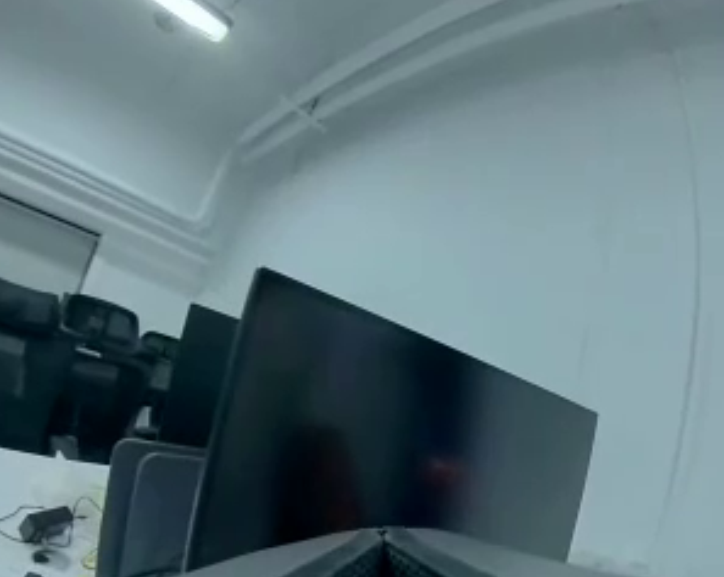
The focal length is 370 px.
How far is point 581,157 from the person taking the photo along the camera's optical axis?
52.14 inches

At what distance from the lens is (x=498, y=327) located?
130.2cm

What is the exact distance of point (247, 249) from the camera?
3227 mm

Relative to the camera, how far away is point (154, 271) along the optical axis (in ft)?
10.457

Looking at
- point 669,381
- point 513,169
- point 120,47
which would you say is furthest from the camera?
point 120,47

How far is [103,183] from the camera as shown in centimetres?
243.5

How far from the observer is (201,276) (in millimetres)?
3472

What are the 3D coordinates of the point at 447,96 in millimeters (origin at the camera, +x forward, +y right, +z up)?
(2091, 489, 1160)

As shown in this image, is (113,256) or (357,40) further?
(113,256)

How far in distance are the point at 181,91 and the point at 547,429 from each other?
3815mm

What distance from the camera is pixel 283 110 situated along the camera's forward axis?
8.282 feet

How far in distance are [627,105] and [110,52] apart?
3.707 meters

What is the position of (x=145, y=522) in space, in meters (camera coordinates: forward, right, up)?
(0.371, -0.282, -0.284)

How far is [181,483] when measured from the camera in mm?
409

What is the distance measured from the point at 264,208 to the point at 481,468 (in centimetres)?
327.3

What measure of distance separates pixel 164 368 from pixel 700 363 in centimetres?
283.2

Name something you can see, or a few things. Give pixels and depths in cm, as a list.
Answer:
- monitor (391,432): 29.7 cm

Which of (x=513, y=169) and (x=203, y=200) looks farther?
(x=203, y=200)
